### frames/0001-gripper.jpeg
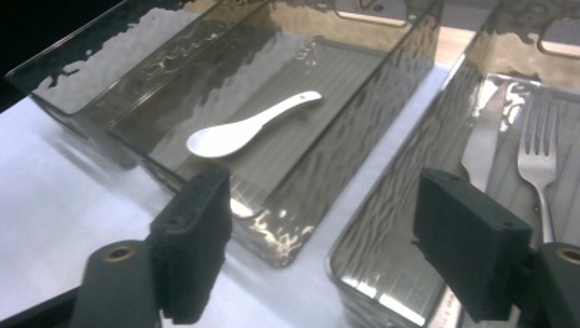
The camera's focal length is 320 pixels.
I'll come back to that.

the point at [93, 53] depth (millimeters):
388
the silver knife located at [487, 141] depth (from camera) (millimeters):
251
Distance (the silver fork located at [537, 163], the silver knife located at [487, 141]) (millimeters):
37
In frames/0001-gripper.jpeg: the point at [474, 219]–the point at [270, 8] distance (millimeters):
306
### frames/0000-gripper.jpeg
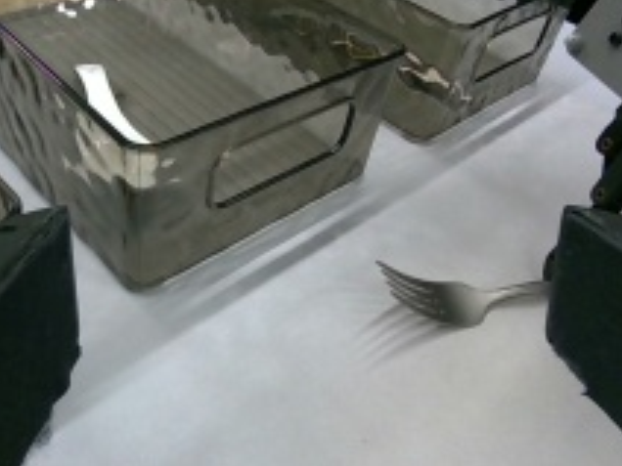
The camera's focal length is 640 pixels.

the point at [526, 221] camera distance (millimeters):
346
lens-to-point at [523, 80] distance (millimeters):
441
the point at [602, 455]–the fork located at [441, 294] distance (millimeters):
85
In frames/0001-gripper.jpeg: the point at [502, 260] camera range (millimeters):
66
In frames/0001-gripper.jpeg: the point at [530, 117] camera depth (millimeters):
255
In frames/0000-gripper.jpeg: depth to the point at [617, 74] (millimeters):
238
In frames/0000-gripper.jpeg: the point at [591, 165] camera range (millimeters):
396
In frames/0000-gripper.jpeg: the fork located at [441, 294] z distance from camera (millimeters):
287
